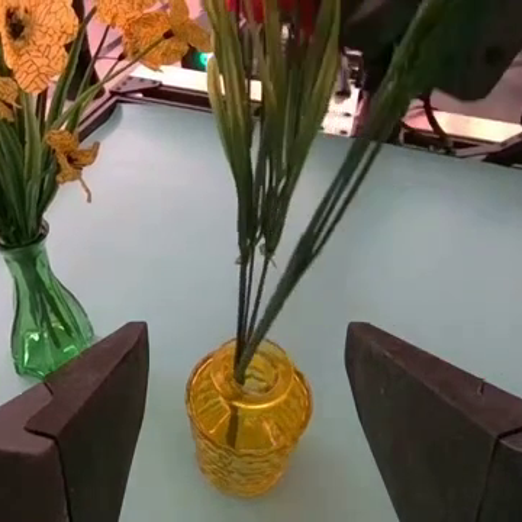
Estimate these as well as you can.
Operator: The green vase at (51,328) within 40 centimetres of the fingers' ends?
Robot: Yes.
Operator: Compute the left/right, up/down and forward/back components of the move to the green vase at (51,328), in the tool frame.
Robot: Left 12.5 centimetres, down 10.3 centimetres, forward 20.4 centimetres.
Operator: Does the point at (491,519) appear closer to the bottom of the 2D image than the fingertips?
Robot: Yes.
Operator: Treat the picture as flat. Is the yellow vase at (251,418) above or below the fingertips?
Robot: Below.
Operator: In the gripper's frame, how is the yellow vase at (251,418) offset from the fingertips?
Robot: Right 1.0 centimetres, down 10.1 centimetres, forward 10.4 centimetres.
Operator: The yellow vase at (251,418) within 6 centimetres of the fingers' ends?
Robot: No.
